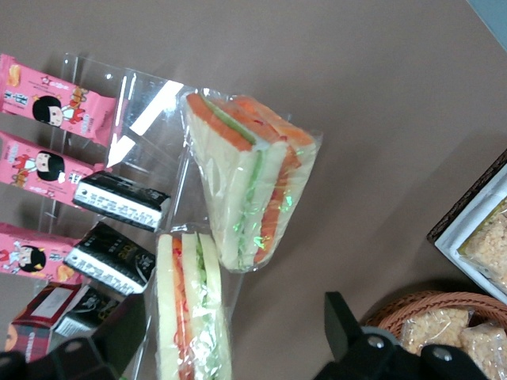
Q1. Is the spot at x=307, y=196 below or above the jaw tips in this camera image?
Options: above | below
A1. above

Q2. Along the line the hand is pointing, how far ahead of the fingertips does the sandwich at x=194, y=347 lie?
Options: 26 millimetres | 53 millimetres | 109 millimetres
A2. 53 millimetres

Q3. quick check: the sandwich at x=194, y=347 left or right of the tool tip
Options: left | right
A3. left

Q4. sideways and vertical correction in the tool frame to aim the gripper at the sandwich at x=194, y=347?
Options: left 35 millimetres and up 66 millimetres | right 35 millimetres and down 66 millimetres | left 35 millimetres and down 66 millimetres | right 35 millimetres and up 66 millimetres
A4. left 35 millimetres and down 66 millimetres

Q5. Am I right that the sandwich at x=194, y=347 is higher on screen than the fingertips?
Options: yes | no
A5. no

